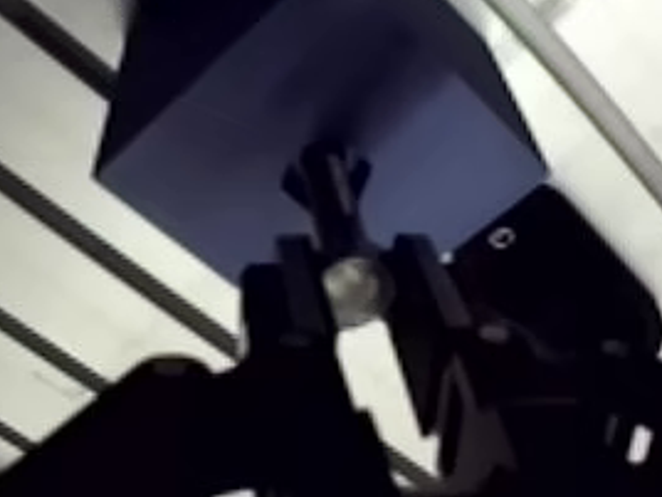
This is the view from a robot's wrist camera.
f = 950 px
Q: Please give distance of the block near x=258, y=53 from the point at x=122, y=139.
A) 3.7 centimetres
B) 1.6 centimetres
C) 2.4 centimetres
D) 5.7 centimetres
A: A
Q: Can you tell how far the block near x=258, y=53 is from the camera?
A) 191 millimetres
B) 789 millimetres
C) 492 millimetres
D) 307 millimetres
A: A
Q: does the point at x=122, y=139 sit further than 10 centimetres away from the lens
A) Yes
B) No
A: A
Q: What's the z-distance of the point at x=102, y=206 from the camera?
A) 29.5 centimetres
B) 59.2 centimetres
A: A
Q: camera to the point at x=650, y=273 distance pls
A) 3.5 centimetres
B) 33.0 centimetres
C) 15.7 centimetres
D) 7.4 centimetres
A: B
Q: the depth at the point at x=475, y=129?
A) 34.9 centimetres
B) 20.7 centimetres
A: B
